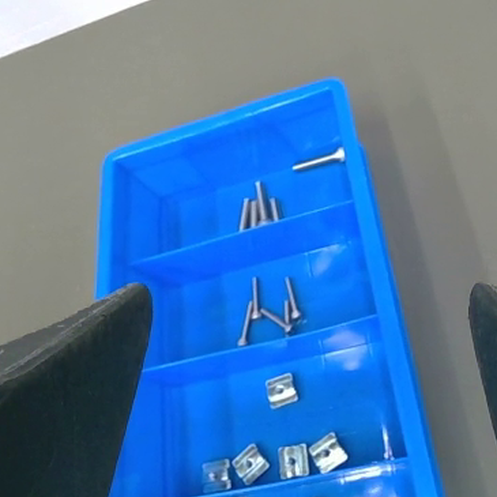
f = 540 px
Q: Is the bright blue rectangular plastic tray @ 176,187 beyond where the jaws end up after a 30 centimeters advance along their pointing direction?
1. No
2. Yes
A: 1. No
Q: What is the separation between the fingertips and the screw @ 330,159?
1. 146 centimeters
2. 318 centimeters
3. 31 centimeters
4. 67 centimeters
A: 3. 31 centimeters
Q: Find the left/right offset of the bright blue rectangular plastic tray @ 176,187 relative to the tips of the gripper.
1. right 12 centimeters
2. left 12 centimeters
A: 2. left 12 centimeters
